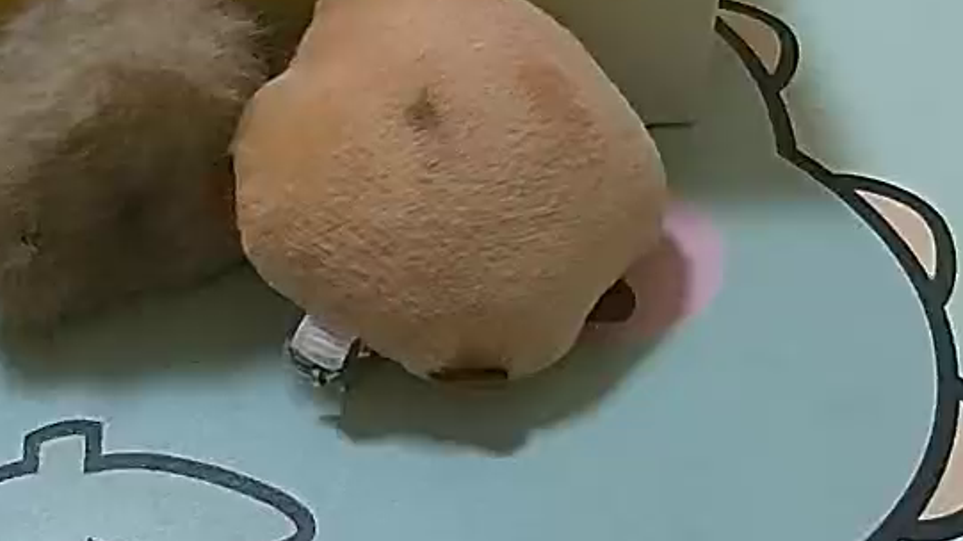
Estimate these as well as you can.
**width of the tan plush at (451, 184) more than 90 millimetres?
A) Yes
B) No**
B

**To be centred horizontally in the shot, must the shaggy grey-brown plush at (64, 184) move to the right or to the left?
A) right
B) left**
A

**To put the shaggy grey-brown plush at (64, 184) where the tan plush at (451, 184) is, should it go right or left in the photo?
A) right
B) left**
A

